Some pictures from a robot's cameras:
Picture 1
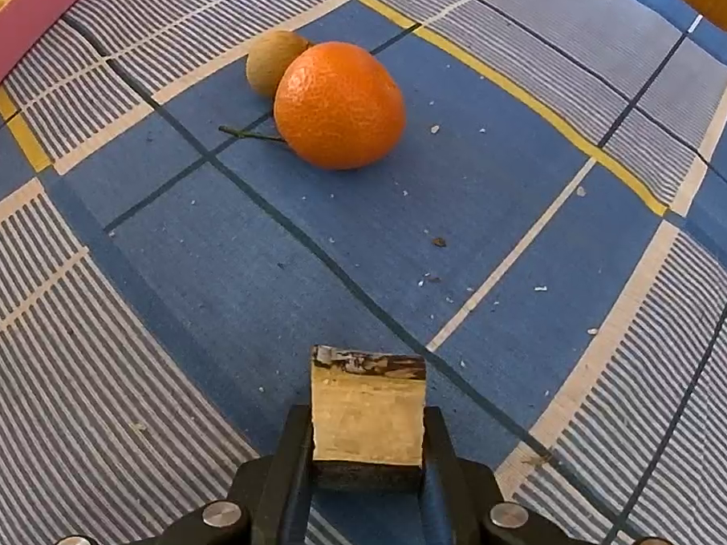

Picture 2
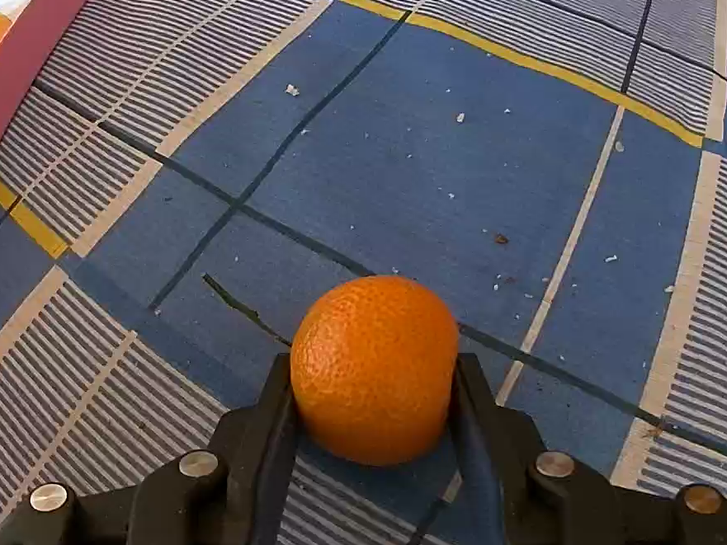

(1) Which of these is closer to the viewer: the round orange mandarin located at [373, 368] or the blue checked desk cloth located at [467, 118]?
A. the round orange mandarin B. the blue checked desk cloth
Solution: A
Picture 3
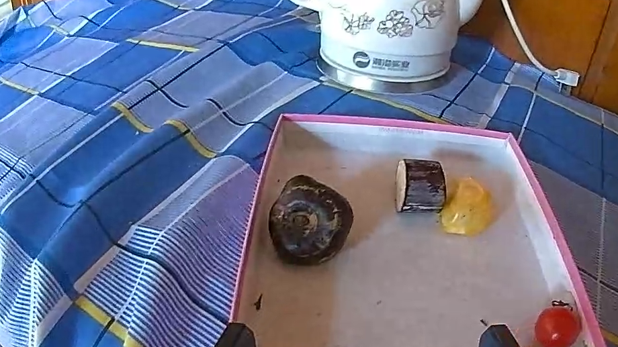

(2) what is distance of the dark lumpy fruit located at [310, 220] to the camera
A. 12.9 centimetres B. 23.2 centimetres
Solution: B
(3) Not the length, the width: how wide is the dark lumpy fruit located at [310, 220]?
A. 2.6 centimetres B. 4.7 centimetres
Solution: B
